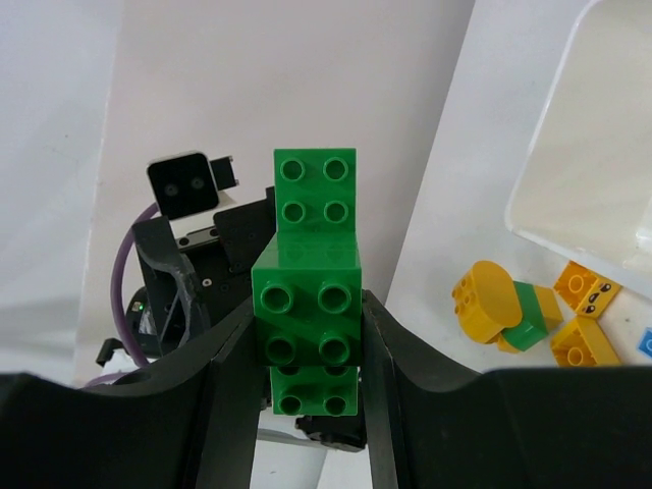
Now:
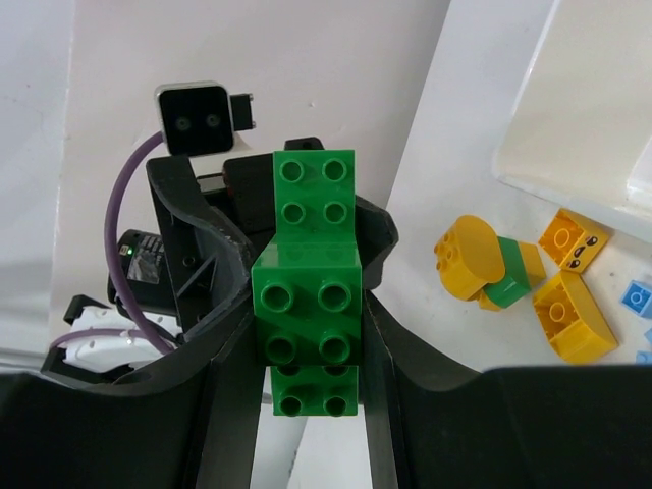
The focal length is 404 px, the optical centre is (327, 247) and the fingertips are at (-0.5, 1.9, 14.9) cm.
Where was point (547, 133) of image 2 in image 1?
[558, 187]
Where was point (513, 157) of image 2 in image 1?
[526, 209]
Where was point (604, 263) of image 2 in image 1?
[619, 309]
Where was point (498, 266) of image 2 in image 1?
[515, 310]
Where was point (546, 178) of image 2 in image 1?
[559, 231]
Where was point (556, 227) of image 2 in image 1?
[570, 273]
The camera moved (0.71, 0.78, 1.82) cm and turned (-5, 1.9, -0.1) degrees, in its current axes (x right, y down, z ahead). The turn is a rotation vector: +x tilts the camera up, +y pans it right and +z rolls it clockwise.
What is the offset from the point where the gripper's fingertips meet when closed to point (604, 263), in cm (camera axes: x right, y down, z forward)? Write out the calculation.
Same point in image 1: (619, 309)
Lens distortion: small
Without the rotation = (619, 309) rotated by (5, -1.9, 0.1) degrees = (596, 273)
Shift in y = 273 - 263 = 10 px
Pixels from centre = 273 - 247 = 26 px
Depth = (focal length * move down - pixels from centre * move ahead) / shift = (404 * 0.78 - 26 * 1.82) / 10 = (315.12 - 47.32) / 10 = 267.8 / 10 = 26.8 cm
Right of the camera: about 18.6 cm
Down from the camera: about 1.1 cm
From the fingertips = (right, down, depth) - fingertips = (18.6, 1.1, 26.8) - (-0.5, 1.9, 14.9) = (19.1, -0.8, 11.9) cm
If I closed now, would that point be between the fingertips? no
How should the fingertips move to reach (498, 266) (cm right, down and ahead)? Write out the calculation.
Same point in image 1: (515, 310)
Lens distortion: small
Without the rotation = (515, 310) rotated by (5, -1.9, 0.1) degrees = (497, 274)
Shift in y = 274 - 266 = 8 px, too small to triangulate
Estimated depth: about 30.0 cm
Right of the camera = (x - centre x) * depth / focal length = (498 - 327) * 30.0 / 404 = 12.7 cm
Down from the camera = (y - centre y) * depth / focal length = (266 - 247) * 30.0 / 404 = 1.4 cm
From the fingertips = (right, down, depth) - fingertips = (12.7, 1.4, 30.0) - (-0.5, 1.9, 14.9) = (13.2, -0.5, 15.1) cm
If I closed now, would that point be between the fingertips? no
